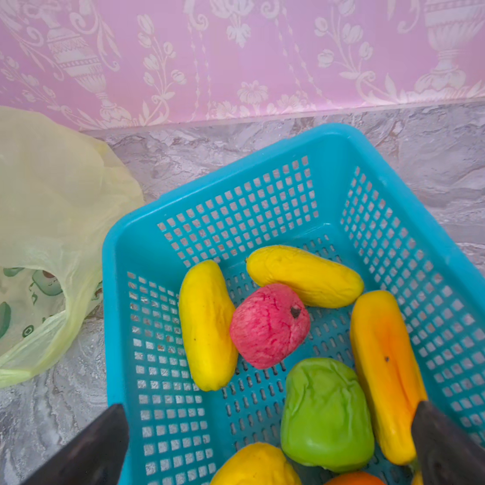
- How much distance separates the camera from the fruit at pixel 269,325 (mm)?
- Approx. 244mm
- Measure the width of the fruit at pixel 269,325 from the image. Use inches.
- Approx. 2.7in
